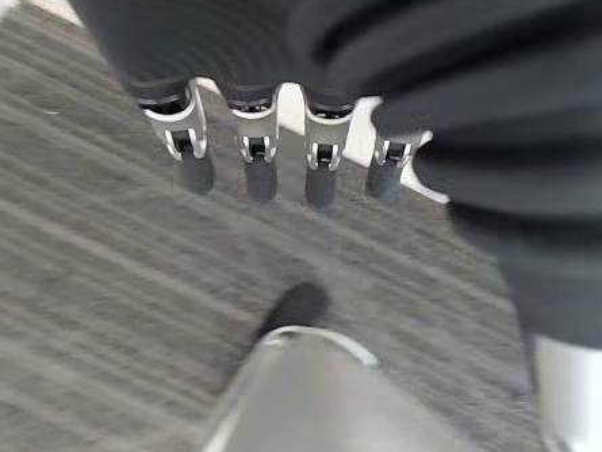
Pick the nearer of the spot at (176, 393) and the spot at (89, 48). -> spot at (176, 393)
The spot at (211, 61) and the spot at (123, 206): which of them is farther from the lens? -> spot at (123, 206)
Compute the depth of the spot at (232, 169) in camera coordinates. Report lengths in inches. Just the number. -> 23.8
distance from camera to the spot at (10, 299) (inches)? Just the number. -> 21.7
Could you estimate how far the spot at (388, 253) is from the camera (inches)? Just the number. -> 22.8
